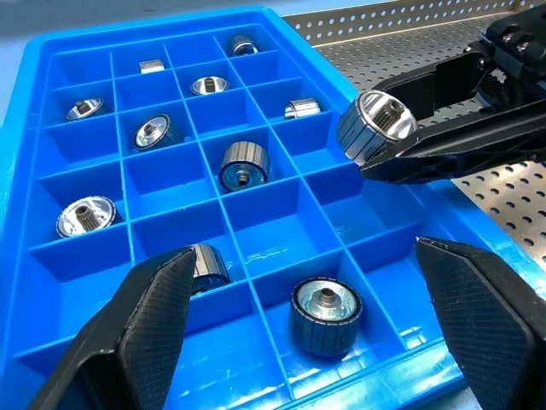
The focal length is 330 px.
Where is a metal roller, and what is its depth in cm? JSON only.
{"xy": [376, 121], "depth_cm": 14.2}
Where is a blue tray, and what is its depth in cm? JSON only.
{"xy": [322, 221], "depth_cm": 18.3}
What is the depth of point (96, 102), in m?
0.27
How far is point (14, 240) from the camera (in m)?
0.16
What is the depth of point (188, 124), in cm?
25.7
